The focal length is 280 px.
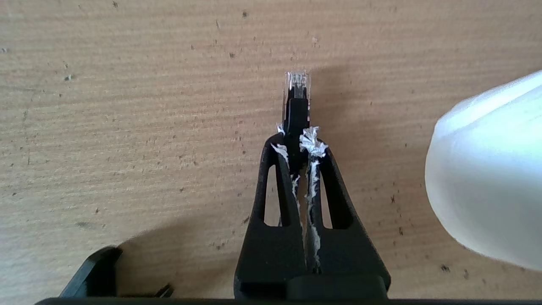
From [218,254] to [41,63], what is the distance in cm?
14.0

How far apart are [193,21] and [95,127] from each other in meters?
0.08

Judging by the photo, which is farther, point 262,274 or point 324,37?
point 324,37

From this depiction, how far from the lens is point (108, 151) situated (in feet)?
0.49

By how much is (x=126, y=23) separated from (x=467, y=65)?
0.659 feet

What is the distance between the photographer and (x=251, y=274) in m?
0.07

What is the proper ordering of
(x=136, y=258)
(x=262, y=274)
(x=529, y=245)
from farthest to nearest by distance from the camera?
(x=136, y=258) → (x=529, y=245) → (x=262, y=274)

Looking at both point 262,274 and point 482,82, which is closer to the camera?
point 262,274

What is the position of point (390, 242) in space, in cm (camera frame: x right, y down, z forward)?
(6.7, 4.8, 15.4)

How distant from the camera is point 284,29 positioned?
6.25 inches

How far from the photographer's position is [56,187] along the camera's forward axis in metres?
0.15

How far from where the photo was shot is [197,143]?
0.498ft

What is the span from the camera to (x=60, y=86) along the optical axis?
149 mm

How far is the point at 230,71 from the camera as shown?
15.4cm

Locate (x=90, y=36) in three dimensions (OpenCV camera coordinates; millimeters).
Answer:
(-99, -66, 149)

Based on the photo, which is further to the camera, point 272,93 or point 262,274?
point 272,93

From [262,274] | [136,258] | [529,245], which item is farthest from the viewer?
[136,258]

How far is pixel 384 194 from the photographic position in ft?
0.51

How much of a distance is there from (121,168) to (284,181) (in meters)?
0.10

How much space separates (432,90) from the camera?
6.38 inches

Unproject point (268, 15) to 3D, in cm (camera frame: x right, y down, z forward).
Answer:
(-0.2, -8.2, 15.9)

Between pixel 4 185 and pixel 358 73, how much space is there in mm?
207

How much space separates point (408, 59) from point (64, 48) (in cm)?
19.6
